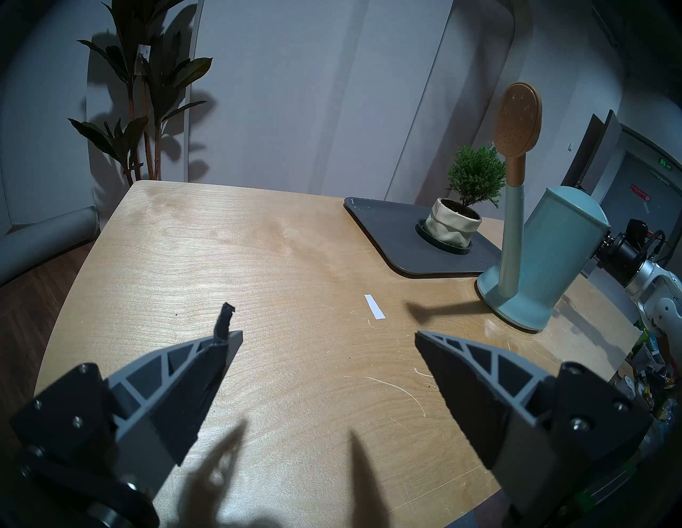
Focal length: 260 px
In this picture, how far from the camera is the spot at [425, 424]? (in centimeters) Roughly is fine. 23 centimeters
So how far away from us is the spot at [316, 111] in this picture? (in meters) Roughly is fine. 1.51 meters
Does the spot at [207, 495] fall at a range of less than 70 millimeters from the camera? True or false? False
